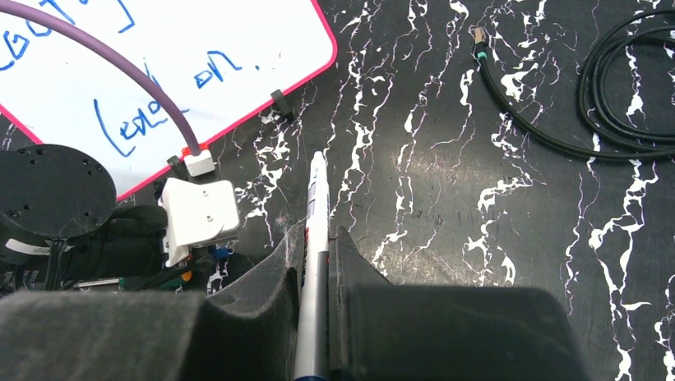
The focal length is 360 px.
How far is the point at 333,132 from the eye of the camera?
44.0 cm

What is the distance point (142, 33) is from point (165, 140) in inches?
4.66

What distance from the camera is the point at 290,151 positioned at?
1.450 feet

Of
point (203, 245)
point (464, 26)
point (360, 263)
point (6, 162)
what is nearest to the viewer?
point (360, 263)

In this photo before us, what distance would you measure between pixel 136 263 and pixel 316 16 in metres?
0.325

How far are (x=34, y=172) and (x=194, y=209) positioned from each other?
0.300ft

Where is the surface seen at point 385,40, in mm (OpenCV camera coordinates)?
(64, -201, 477)

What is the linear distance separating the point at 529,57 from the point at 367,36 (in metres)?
0.206

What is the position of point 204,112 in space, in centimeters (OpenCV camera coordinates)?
(-15.9, -9.4, 42.4)

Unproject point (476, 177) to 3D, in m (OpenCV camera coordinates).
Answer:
(0.151, -0.014, 0.387)

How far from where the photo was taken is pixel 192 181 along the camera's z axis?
0.863 feet

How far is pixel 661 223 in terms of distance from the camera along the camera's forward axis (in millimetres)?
337

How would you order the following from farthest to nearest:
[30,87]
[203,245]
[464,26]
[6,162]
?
[464,26] → [30,87] → [203,245] → [6,162]

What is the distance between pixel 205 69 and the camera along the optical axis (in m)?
0.406

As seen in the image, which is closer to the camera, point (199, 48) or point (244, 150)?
point (199, 48)

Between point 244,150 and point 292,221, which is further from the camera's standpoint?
point 244,150

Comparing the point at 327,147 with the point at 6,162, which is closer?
the point at 6,162

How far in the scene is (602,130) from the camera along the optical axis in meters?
0.374

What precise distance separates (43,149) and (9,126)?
50.3cm

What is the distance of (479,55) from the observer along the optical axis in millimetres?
430

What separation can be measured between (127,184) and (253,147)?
0.159 m

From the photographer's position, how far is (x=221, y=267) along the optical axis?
405mm

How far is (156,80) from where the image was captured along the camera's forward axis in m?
0.396
